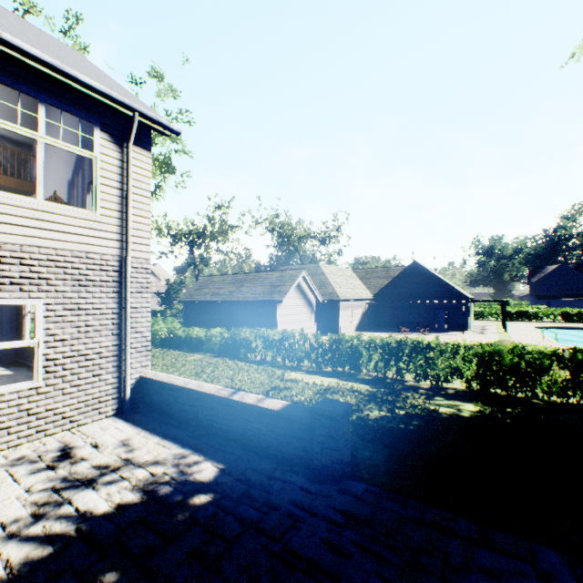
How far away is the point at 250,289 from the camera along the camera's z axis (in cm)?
2212

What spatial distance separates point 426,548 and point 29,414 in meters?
6.47

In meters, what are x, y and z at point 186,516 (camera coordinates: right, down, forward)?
(-1.22, 2.62, 3.39)

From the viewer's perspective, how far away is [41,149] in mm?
5465

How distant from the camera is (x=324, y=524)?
326 centimetres

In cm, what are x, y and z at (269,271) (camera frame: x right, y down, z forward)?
(-179, -157, 2333)

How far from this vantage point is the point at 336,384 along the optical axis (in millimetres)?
11000

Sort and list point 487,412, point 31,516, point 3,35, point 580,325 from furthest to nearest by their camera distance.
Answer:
point 580,325
point 487,412
point 3,35
point 31,516

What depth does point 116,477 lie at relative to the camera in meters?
4.15

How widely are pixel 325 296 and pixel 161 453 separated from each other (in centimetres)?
2485

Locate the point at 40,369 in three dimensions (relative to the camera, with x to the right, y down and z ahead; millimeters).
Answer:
(-4601, 1428, 5344)

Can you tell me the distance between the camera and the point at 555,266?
70562 millimetres

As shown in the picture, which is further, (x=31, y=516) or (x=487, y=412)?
(x=487, y=412)

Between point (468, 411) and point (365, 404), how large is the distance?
336cm

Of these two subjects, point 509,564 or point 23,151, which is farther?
point 23,151

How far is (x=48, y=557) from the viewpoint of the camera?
2.86 metres

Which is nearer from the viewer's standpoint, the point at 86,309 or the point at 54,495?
the point at 54,495

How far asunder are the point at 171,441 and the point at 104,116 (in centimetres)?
687

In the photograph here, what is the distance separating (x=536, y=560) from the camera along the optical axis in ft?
9.14

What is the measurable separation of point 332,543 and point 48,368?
5659 mm

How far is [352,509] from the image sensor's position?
348 centimetres

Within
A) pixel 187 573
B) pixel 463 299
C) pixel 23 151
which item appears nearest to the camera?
pixel 187 573

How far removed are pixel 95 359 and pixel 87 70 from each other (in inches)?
280
